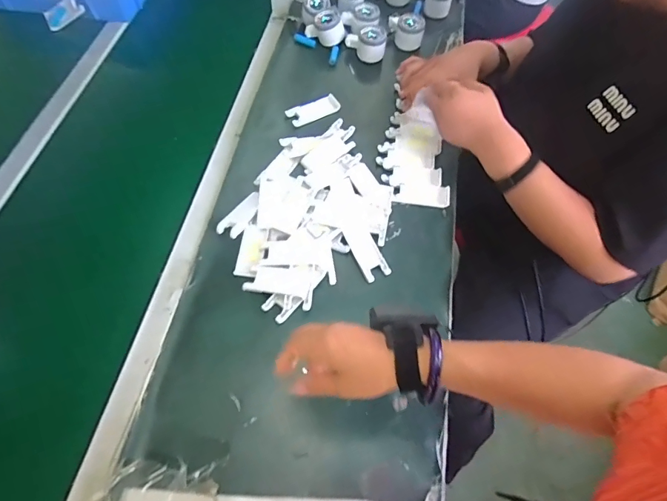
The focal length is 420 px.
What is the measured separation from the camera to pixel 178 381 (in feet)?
1.854

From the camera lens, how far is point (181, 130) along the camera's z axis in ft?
2.861

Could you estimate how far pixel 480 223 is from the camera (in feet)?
2.649

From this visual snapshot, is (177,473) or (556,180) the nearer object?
(177,473)

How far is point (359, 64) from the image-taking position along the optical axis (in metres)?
0.900

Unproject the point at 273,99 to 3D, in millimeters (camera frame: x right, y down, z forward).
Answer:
(-116, -293, 806)

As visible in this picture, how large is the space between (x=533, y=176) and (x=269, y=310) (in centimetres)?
46.2

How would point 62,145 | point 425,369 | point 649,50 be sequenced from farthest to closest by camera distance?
point 62,145 → point 649,50 → point 425,369

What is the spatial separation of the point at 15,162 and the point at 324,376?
0.726 metres

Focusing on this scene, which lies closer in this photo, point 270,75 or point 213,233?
point 213,233

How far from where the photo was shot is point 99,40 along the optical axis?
90.9cm

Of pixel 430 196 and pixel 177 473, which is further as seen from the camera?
pixel 430 196

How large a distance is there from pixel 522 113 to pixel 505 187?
16.0cm

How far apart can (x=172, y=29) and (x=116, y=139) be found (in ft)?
1.366

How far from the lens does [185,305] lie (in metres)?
0.619

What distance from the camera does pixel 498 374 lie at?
36.6cm

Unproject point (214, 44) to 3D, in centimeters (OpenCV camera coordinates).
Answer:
(-32.5, -56.4, 113.5)

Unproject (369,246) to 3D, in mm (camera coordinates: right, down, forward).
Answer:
(58, -7, 669)

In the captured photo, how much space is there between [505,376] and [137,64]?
1018 mm

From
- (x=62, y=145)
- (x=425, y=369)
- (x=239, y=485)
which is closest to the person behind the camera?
(x=425, y=369)

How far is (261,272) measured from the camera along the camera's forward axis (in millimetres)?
637

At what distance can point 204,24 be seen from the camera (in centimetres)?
110.2

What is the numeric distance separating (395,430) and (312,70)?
70.7 cm
